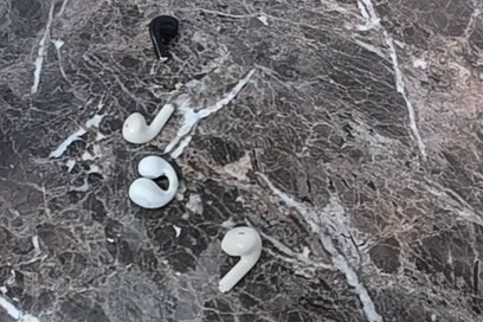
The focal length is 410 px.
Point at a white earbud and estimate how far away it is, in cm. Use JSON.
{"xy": [243, 242], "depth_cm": 18.1}
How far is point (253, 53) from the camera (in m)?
0.232
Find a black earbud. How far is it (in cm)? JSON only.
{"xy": [163, 26], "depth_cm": 23.6}
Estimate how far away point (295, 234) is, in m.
0.189
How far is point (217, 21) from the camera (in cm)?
24.6
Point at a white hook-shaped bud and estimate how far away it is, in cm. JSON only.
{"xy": [137, 131], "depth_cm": 21.0}
